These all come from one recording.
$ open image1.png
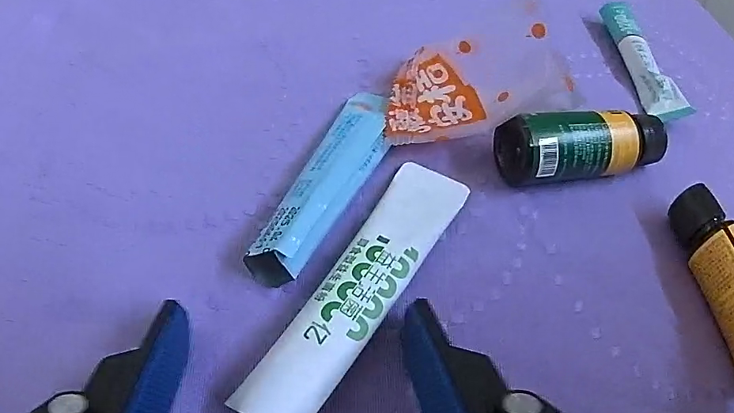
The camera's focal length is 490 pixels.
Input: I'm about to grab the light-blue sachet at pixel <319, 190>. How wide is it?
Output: approx. 1.7 cm
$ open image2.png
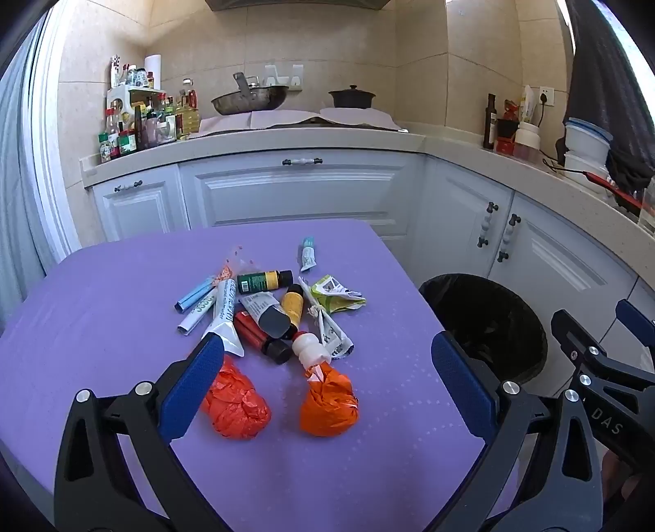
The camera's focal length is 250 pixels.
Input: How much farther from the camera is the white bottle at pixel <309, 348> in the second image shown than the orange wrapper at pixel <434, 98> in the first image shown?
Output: 4.5 cm
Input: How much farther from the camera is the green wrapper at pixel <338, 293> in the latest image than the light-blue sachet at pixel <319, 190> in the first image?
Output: 12.6 cm
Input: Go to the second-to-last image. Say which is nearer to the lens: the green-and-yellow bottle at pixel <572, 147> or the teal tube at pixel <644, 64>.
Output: the green-and-yellow bottle
